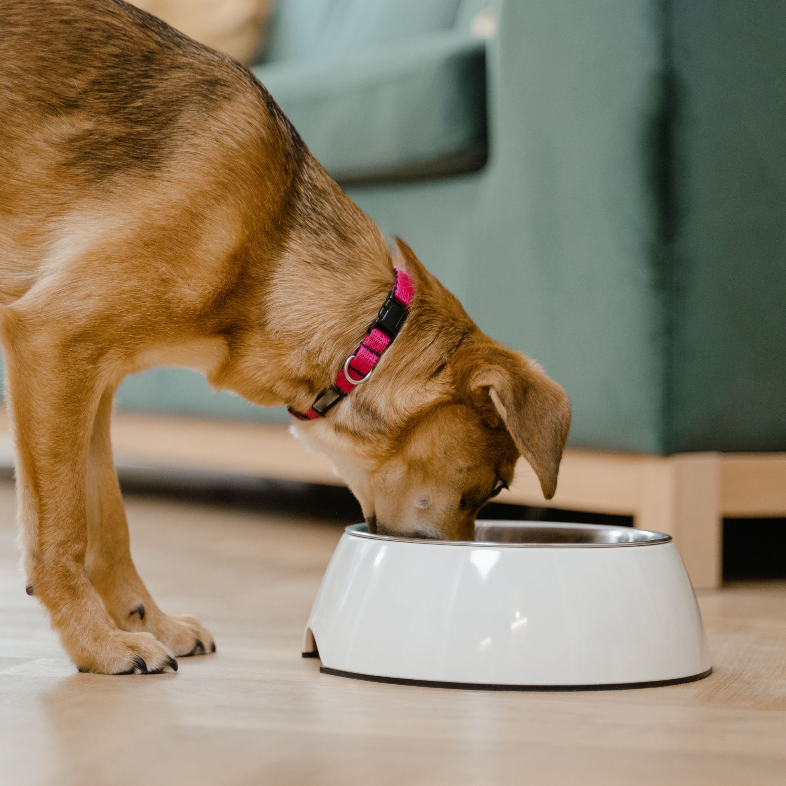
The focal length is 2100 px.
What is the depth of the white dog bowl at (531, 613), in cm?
126.4
